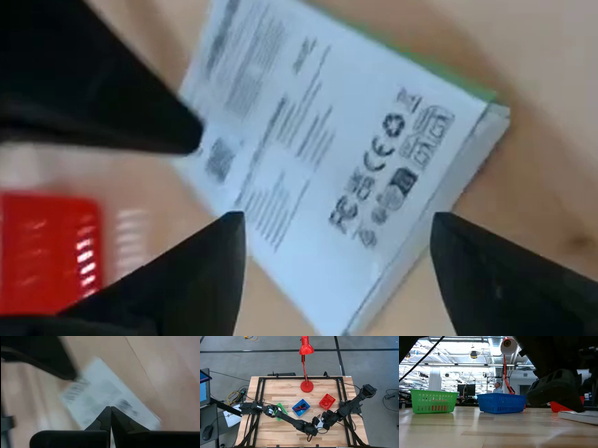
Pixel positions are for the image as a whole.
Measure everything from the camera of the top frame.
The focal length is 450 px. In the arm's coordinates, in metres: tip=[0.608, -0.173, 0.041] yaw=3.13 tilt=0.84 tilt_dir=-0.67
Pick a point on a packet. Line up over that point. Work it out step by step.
Packet: at (326, 165)
Where the gripper would land: (407, 229)
Offset right in the picture: about -0.029 m
Offset up in the picture: about 0.022 m
Picture right, in the arm's axes = (cos(yaw), sin(yaw)) = (cos(3.13), sin(3.13)) = (-1.000, 0.012)
Picture up, in the arm's axes = (-sin(yaw), cos(yaw)) = (-0.012, -1.000)
Move = offset right * picture right + offset up * picture up = -0.029 * (-1.000, 0.012) + 0.022 * (-0.012, -1.000) = (0.029, -0.022) m
Target = tip + move = (0.608, -0.173) + (0.029, -0.022) = (0.637, -0.195) m
Distance to move = sqrt(0.029^2 + (-0.022)^2) = 0.036 m
Lined up to begin with (within 0.02 m)? 0.036 >= 0.02, so no
